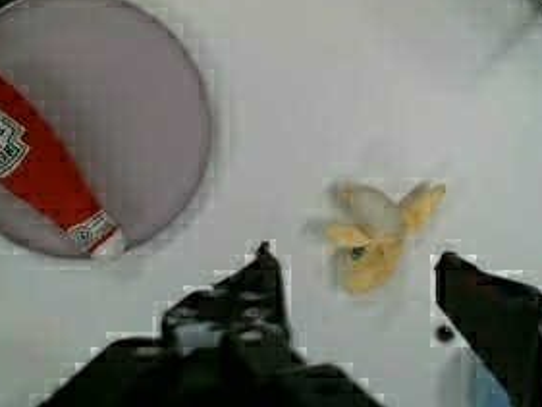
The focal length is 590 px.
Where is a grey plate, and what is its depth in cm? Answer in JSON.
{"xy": [118, 81], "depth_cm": 55.4}
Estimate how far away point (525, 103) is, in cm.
57.6
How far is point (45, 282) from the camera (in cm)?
56.8
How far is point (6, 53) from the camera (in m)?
0.550
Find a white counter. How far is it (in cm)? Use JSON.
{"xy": [311, 62], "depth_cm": 56.8}
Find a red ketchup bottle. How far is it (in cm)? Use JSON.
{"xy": [26, 159], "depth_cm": 49.6}
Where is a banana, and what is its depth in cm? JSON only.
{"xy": [379, 236], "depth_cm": 56.2}
